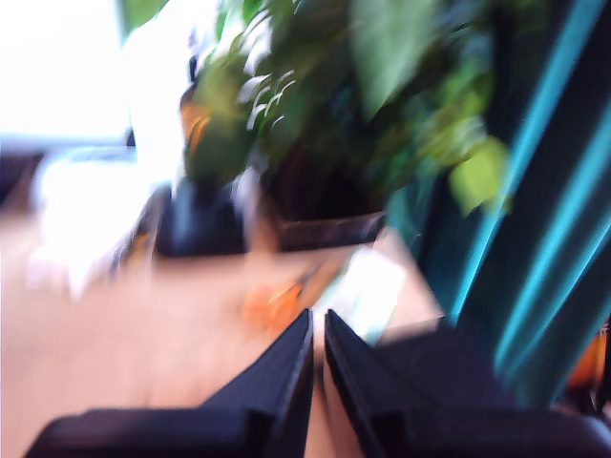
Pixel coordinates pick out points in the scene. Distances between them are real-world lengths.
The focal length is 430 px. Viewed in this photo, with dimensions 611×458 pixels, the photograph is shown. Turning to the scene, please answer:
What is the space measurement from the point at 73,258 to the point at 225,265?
0.490 feet

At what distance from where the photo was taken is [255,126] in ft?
1.327

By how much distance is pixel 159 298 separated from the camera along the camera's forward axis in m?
0.428

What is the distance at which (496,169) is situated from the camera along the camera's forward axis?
35.6cm

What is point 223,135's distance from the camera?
15.34 inches

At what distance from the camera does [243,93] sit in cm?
37.0

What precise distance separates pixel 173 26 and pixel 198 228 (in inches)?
8.47

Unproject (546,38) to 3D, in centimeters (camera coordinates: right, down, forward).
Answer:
(24.5, -19.9, 45.4)

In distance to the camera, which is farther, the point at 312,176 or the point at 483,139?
the point at 312,176

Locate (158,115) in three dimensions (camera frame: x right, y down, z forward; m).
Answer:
(-0.193, -0.144, 0.553)

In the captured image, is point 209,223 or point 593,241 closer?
point 209,223

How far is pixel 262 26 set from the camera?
0.364 metres

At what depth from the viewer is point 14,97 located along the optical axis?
0.362 meters

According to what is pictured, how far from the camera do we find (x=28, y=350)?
14.81 inches

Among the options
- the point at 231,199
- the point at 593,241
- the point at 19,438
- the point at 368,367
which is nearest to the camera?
the point at 368,367

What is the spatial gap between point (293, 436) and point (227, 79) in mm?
336

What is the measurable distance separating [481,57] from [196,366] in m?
0.361

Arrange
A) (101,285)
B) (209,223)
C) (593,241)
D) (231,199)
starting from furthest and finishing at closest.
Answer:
1. (593,241)
2. (231,199)
3. (209,223)
4. (101,285)

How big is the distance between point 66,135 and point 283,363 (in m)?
0.375

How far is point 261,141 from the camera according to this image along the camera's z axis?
0.419 m

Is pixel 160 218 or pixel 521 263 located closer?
pixel 160 218

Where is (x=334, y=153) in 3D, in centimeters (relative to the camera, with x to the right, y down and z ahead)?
(2.3, -7.5, 42.8)

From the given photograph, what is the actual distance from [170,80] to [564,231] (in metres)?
0.567
